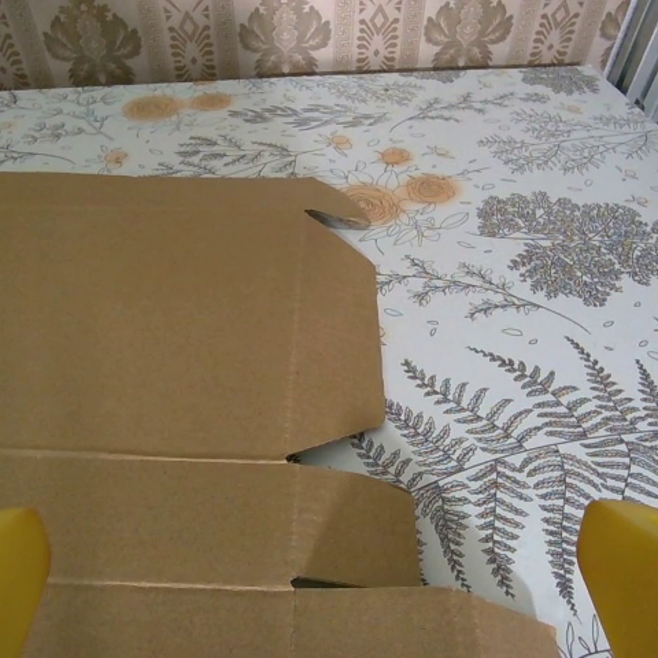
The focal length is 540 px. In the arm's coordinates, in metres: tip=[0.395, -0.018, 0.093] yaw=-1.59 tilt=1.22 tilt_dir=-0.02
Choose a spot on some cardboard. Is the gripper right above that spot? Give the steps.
Cardboard: pixel (310, 592)
Going straight down, the gripper lands at: (314, 626)
Error right in the picture ≈ 0.000 m
Error up in the picture ≈ 0.009 m
Picture right, in the arm's axes = (cos(yaw), sin(yaw)) = (cos(-1.59), sin(-1.59)) = (-0.019, -1.000)
Picture up, in the arm's axes = (-sin(yaw), cos(yaw)) = (1.000, -0.019)
Move = error right × picture right + error up × picture up = 0.000 × (-0.019, -1.000) + 0.009 × (1.000, -0.019) = (0.009, 0.000) m
Goal = tip + move = (0.395, -0.018) + (0.009, 0.000) = (0.404, -0.018) m
Distance to move = √(0.009² + 0.000²) = 0.009 m
Lined up (within 0.02 m)? 0.009 < 0.02, so yes
